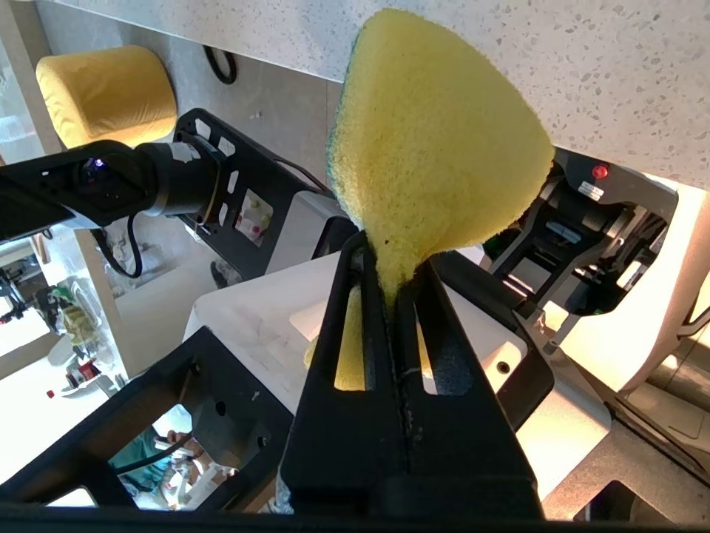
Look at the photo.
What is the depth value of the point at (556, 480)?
41.7cm
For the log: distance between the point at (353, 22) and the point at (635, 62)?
20.5cm
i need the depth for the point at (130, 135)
206.1cm
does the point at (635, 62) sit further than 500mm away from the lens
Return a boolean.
false
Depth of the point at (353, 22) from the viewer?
37.2cm
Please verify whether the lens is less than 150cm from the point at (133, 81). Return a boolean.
false
